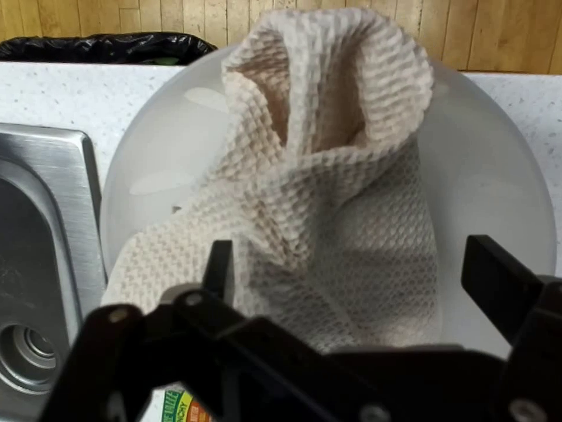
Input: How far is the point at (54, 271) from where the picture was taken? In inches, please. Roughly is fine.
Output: 13 inches
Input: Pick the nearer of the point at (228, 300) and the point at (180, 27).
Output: the point at (228, 300)
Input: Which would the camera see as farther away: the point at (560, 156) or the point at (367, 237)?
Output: the point at (560, 156)
